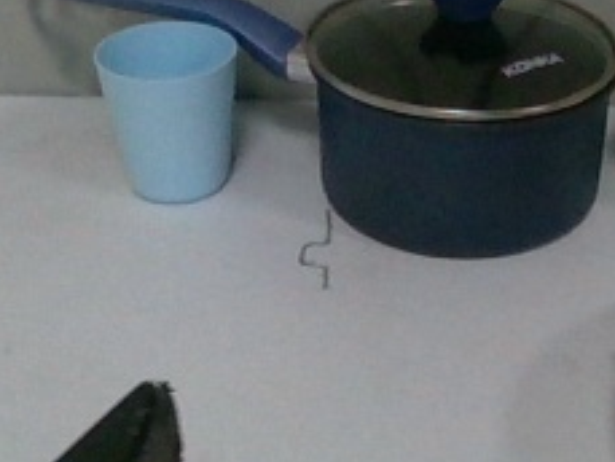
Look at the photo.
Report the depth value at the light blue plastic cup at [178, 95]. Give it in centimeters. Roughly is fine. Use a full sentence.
Relative to the camera, the light blue plastic cup at [178, 95] sits at a depth of 55 cm.
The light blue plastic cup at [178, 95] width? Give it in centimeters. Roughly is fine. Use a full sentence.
A grasp on the light blue plastic cup at [178, 95] requires a jaw opening of about 6 cm.
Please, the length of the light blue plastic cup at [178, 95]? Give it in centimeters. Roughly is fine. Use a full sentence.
The span of the light blue plastic cup at [178, 95] along its longest direction is 10 cm.
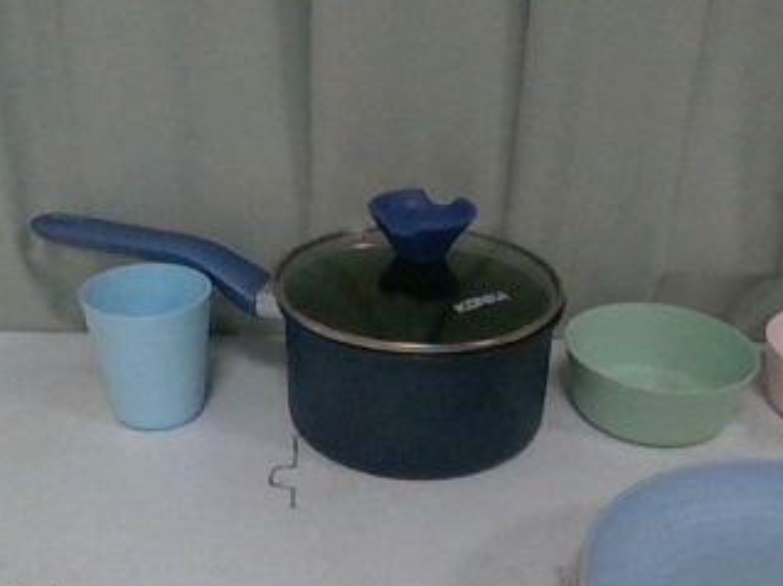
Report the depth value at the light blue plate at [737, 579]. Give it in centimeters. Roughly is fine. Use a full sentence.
Relative to the camera, the light blue plate at [737, 579] sits at a depth of 47 cm.
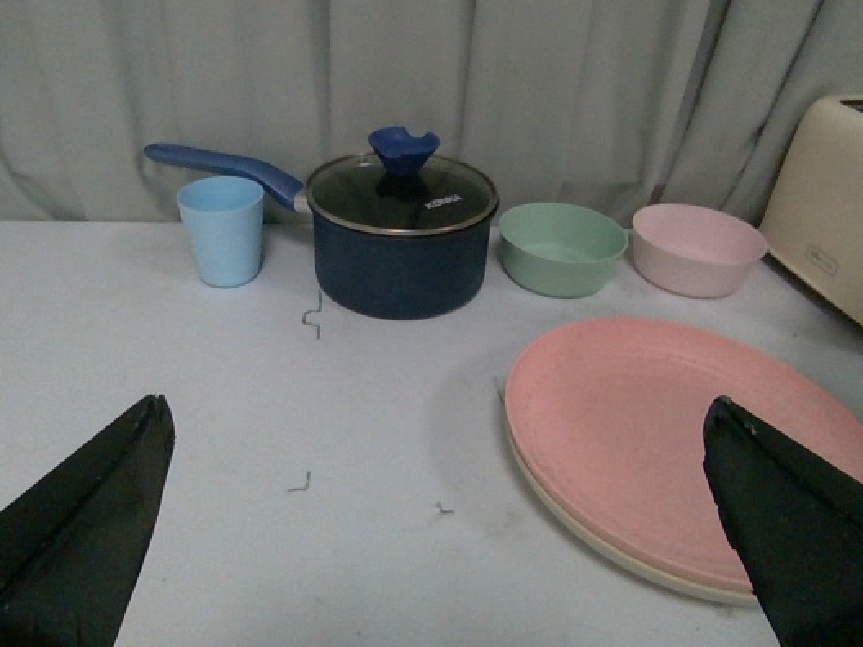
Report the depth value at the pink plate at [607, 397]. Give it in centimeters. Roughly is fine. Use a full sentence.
Relative to the camera, the pink plate at [607, 397] sits at a depth of 46 cm.
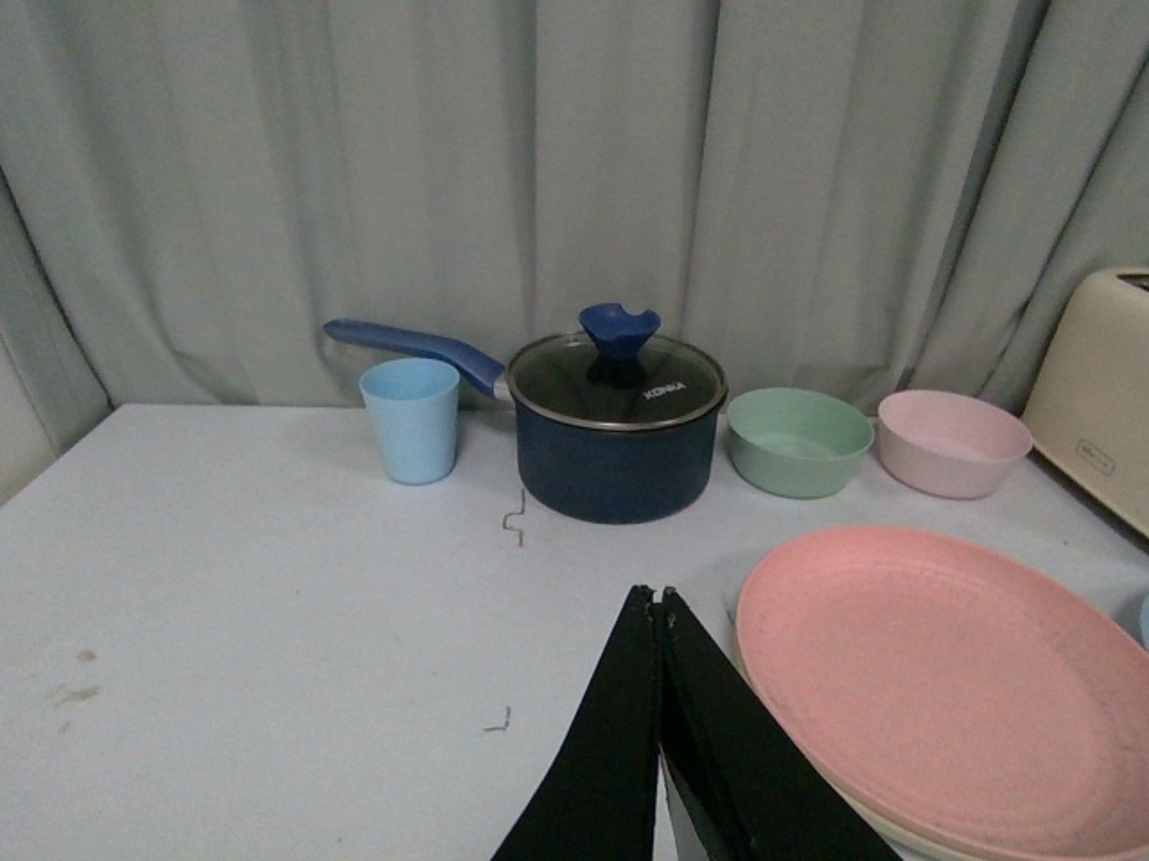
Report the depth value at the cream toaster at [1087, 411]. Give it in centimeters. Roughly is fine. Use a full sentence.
Relative to the camera, the cream toaster at [1087, 411] sits at a depth of 57 cm.
